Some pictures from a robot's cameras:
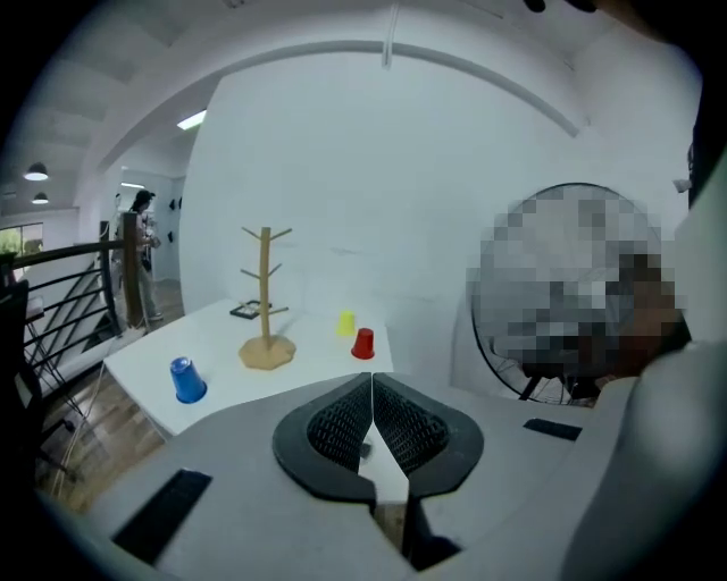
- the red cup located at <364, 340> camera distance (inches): 19.2
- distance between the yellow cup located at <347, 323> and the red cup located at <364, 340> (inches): 5.5
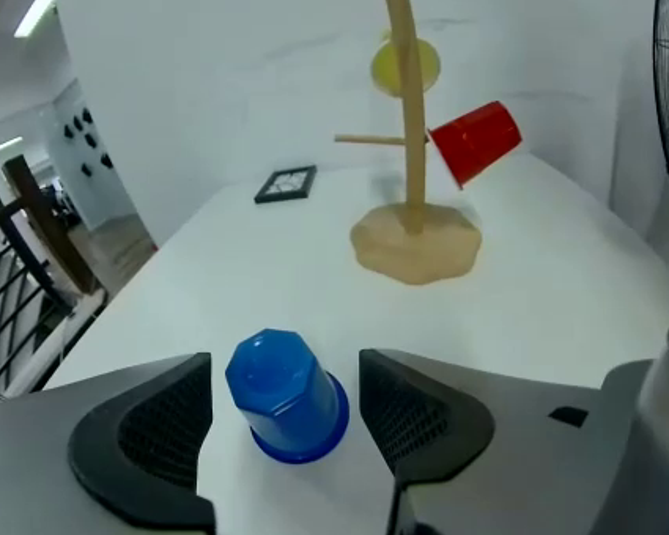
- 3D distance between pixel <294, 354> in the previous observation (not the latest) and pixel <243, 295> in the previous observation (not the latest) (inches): 19.8
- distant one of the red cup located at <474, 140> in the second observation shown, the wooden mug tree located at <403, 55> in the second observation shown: red cup
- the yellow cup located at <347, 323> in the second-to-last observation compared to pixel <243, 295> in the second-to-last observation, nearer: yellow cup located at <347, 323> in the second-to-last observation
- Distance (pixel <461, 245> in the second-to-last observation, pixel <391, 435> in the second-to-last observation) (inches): 28.6
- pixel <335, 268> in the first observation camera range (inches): 27.1
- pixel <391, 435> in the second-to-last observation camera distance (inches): 3.2
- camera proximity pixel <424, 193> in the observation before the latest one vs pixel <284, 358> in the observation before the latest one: pixel <284, 358> in the observation before the latest one
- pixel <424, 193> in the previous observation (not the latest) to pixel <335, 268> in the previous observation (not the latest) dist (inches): 18.2
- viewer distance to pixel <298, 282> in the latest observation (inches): 10.7
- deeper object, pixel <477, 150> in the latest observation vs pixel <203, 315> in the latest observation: pixel <203, 315> in the latest observation
